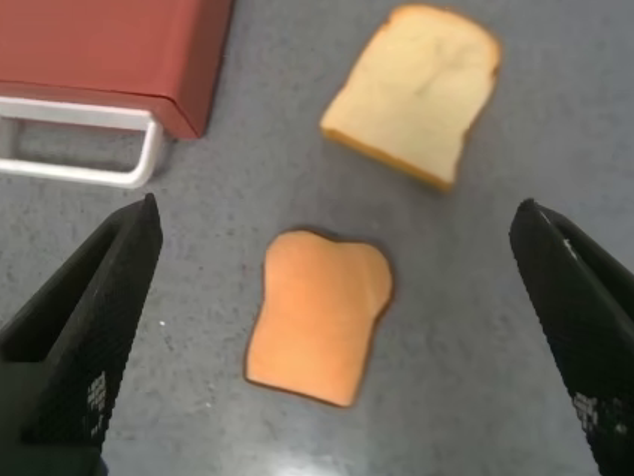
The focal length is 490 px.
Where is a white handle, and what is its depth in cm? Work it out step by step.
Position in the image: (0, 108)
Opposite edges: (62, 178), (69, 104)
Span in pixels = sqrt((69 - 62)**2 + (178 - 104)**2) = 74 px
True span ~ 5.7 cm
Distance = focal length * true span / span in pixels = 490 * 5.7 / 74 = 37.7 cm
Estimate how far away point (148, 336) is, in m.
0.38
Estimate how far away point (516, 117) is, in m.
0.38
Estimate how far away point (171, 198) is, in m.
0.40
